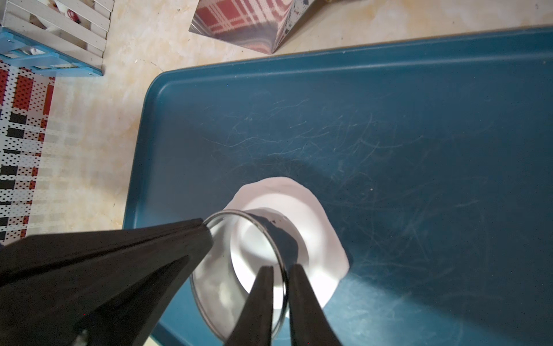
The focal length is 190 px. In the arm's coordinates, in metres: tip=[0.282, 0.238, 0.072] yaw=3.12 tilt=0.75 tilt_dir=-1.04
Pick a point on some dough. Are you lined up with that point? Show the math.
Dough: at (314, 233)
Where the gripper would land if it went straight down: (310, 255)
Error right in the picture ≈ 0.003 m
Error up in the picture ≈ 0.015 m
Picture right, in the arm's axes = (cos(yaw), sin(yaw)) = (cos(3.12), sin(3.12)) = (-1.000, 0.022)
Picture up, in the arm's axes = (-sin(yaw), cos(yaw)) = (-0.022, -1.000)
Move = error right × picture right + error up × picture up = 0.003 × (-1.000, 0.022) + 0.015 × (-0.022, -1.000) = (-0.003, -0.015) m
New position = tip + move = (0.282, 0.238) + (-0.003, -0.015) = (0.279, 0.223) m
Distance to move = √((-0.003)² + (-0.015)²) = 0.015 m
Lined up (within 0.02 m)? 0.015 < 0.02, so yes
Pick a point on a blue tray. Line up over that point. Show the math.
Blue tray: at (418, 120)
Where the gripper would land if it went straight down: (310, 255)
Error right in the picture ≈ 0.073 m
Error up in the picture ≈ 0.086 m
Picture right, in the arm's axes = (cos(yaw), sin(yaw)) = (cos(3.12), sin(3.12)) = (-1.000, 0.022)
Picture up, in the arm's axes = (-sin(yaw), cos(yaw)) = (-0.022, -1.000)
Move = error right × picture right + error up × picture up = 0.073 × (-1.000, 0.022) + 0.086 × (-0.022, -1.000) = (-0.075, -0.084) m
New position = tip + move = (0.282, 0.238) + (-0.075, -0.084) = (0.207, 0.154) m
Distance to move = √((-0.075)² + (-0.084)²) = 0.113 m
Lined up already (within 0.02 m)? 0.113 ≥ 0.02, so no
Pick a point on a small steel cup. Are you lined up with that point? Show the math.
Small steel cup: at (215, 279)
Where the gripper would land if it went straight down: (310, 255)
Error right in the picture ≈ -0.060 m
Error up in the picture ≈ -0.014 m
Picture right, in the arm's axes = (cos(yaw), sin(yaw)) = (cos(3.12), sin(3.12)) = (-1.000, 0.022)
Picture up, in the arm's axes = (-sin(yaw), cos(yaw)) = (-0.022, -1.000)
Move = error right × picture right + error up × picture up = -0.060 × (-1.000, 0.022) + (-0.014) × (-0.022, -1.000) = (0.060, 0.013) m
New position = tip + move = (0.282, 0.238) + (0.060, 0.013) = (0.342, 0.251) m
Distance to move = √(0.060² + 0.013²) = 0.061 m
Lined up (within 0.02 m)? 0.061 ≥ 0.02, so no
